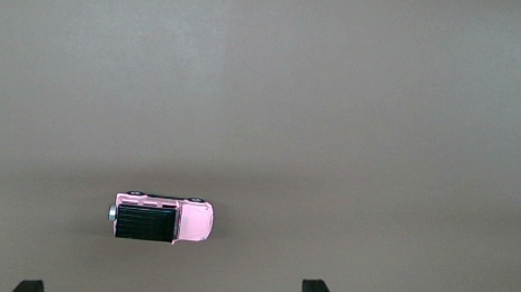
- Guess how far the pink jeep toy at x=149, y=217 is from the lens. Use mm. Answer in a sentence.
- The distance from the camera to the pink jeep toy at x=149, y=217 is 530 mm.
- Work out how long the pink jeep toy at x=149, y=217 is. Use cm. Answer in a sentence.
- The longest measurement of the pink jeep toy at x=149, y=217 is around 12.9 cm.
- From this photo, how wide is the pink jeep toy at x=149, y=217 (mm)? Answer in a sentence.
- For the pink jeep toy at x=149, y=217, the width is 55 mm.
